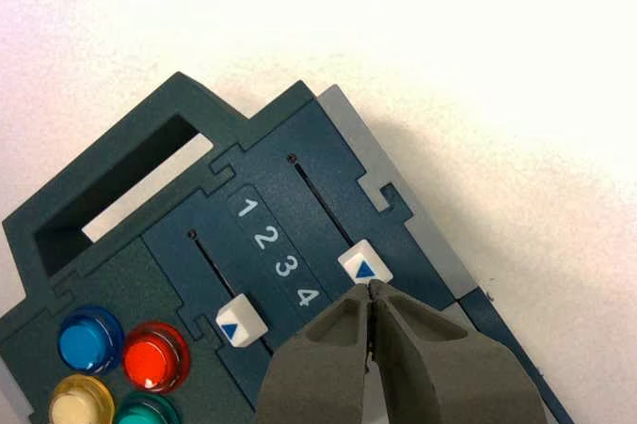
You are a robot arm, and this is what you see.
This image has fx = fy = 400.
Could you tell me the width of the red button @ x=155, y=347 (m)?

About 0.028 m.

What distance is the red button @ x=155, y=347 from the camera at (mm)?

About 173 mm.

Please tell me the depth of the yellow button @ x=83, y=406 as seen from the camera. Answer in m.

About 0.182 m.

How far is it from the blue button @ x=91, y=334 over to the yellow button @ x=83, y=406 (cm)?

About 3.5 cm.

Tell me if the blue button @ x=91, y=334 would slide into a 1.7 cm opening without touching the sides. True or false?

False.

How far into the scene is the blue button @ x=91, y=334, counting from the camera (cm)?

About 17.8 cm.

